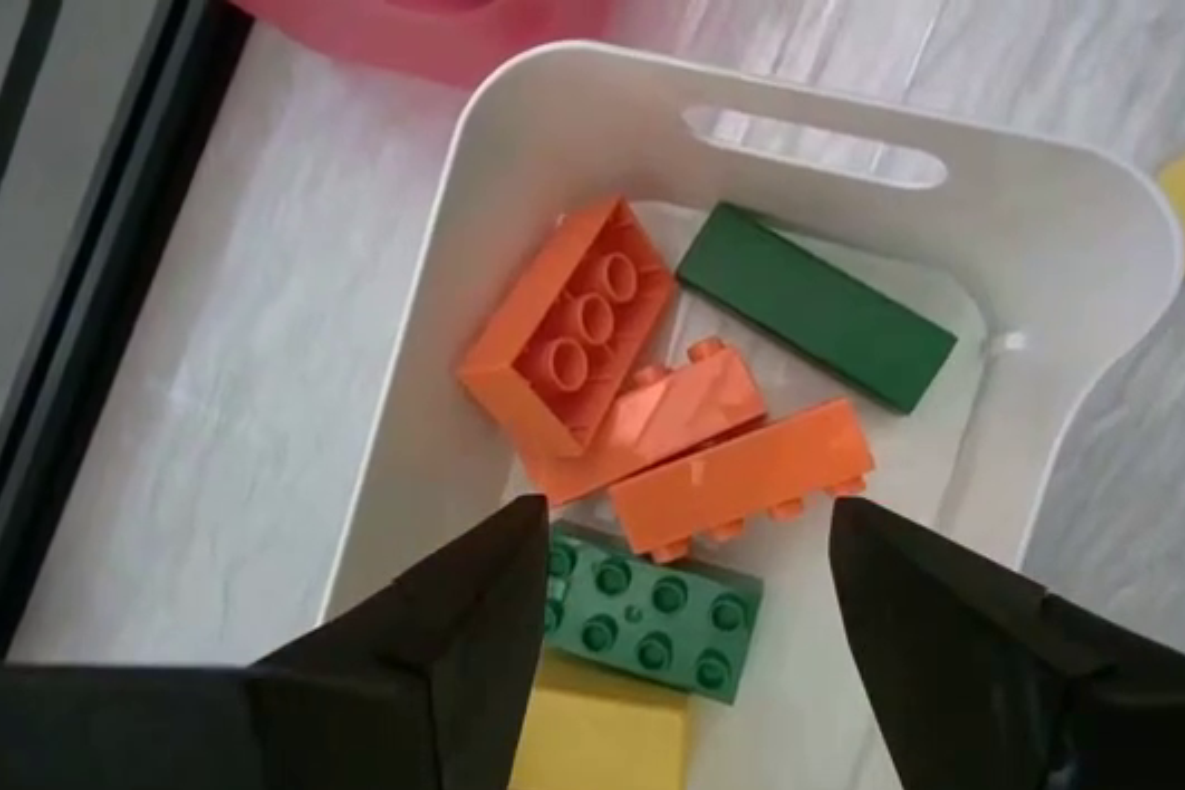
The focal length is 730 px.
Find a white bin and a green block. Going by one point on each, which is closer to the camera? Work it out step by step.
White bin: pixel (1032, 248), depth ≈ 15.9 cm
Green block: pixel (748, 268), depth ≈ 20.0 cm
Compare the depths: 15.9 < 20.0
Closer: white bin
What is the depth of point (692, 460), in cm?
18.4
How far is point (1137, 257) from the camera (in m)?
0.131
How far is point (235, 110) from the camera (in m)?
0.258
